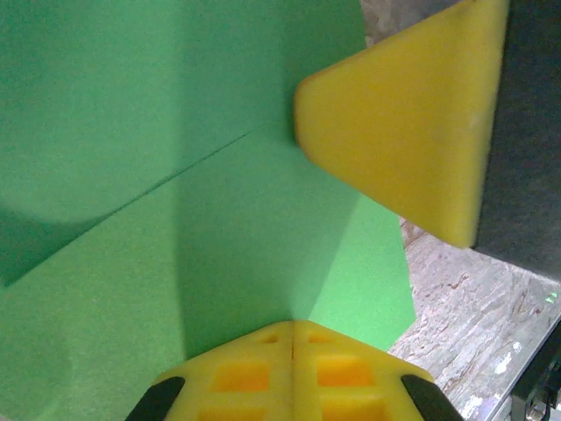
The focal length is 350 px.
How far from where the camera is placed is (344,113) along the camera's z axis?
0.060 m

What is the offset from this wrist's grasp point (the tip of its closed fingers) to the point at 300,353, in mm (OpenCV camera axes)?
(2, -5, -21)

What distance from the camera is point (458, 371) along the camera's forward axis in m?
0.176

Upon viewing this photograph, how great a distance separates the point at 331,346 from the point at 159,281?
3.9 centimetres

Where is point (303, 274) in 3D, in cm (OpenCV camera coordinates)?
(0.5, 1.7, 9.0)

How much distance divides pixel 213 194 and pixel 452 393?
18.1 centimetres

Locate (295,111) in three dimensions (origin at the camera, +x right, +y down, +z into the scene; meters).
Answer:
(0.002, -0.020, 0.071)

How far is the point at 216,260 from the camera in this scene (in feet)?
0.243

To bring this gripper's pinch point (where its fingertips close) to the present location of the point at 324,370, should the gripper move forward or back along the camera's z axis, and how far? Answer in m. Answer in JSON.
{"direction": "back", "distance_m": 0.021}

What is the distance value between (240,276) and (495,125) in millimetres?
57

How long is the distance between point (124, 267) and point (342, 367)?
0.157 ft

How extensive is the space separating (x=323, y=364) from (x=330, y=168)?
4.0cm

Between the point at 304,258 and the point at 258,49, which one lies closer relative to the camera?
the point at 258,49

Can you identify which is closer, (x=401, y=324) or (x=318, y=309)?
(x=318, y=309)

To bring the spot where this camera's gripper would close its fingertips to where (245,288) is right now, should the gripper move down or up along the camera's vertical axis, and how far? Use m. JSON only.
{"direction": "up", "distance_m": 0.017}

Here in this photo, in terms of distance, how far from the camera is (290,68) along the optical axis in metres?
0.071

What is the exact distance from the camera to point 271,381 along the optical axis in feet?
0.206

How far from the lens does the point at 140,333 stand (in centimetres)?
6.9

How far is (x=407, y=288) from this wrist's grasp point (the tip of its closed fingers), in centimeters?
5.1

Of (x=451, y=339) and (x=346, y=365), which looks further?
(x=451, y=339)

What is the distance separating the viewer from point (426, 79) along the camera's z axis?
4.7 centimetres

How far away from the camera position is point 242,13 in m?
0.062

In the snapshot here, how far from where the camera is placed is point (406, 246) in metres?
0.115

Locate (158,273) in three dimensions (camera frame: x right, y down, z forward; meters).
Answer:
(-0.025, 0.012, 0.067)

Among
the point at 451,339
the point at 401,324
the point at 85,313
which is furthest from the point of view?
the point at 451,339

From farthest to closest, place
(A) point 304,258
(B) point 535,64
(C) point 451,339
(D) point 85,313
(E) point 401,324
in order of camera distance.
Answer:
1. (C) point 451,339
2. (E) point 401,324
3. (A) point 304,258
4. (D) point 85,313
5. (B) point 535,64

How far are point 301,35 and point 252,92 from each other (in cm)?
1.6
